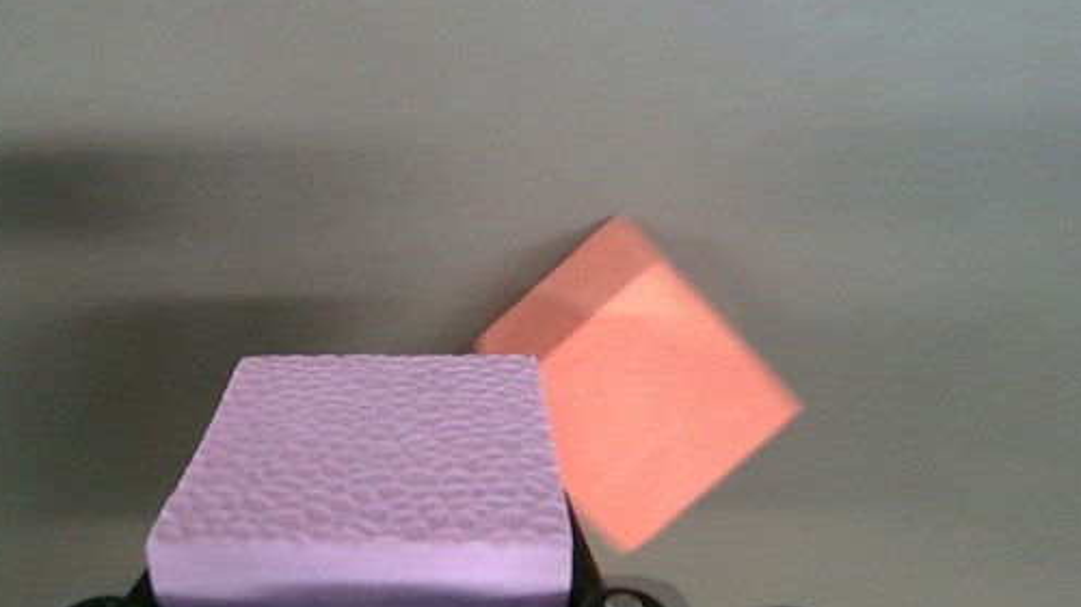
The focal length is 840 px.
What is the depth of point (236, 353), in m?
0.28
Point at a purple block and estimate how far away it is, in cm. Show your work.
Pixel: (359, 549)
Opposite edges: (148, 545), (569, 545)
Size in the image = 569 − 148 = 421 px
True size ≈ 5.8 cm
Depth = focal length × true size ÷ size in the image = 840 × 5.8 ÷ 421 = 11.6 cm
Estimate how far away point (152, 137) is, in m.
0.27
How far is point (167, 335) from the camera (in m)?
0.28
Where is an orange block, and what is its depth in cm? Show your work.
Pixel: (662, 400)
Opposite edges: (536, 288), (713, 484)
Size in the image = √((713 − 536)² + (484 − 288)²) = 264 px
True size ≈ 7.6 cm
Depth = focal length × true size ÷ size in the image = 840 × 7.6 ÷ 264 = 24.2 cm
